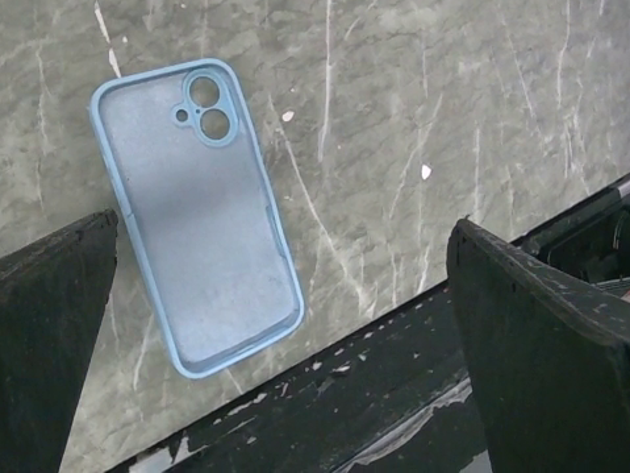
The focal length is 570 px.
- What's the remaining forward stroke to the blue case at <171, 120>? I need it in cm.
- In the pointing direction, the distance still to close between the jaws and the blue case at <171, 120> is 11.5cm.
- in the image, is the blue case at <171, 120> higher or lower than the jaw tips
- The blue case at <171, 120> is higher in the image.
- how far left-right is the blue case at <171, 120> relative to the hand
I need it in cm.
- The arm's lateral step to align the jaws with the blue case at <171, 120> is 6.2cm to the left.
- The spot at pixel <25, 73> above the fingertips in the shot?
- Yes.
